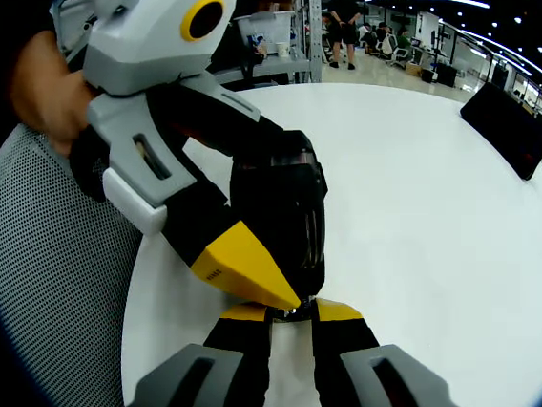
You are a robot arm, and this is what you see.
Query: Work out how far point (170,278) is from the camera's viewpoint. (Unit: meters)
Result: 0.147 m
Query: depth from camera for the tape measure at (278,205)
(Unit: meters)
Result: 0.087 m
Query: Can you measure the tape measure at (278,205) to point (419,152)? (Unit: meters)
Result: 0.235 m
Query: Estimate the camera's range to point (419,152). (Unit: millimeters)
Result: 208 mm
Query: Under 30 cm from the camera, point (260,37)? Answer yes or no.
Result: no
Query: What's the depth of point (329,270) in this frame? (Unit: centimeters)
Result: 13.6 cm
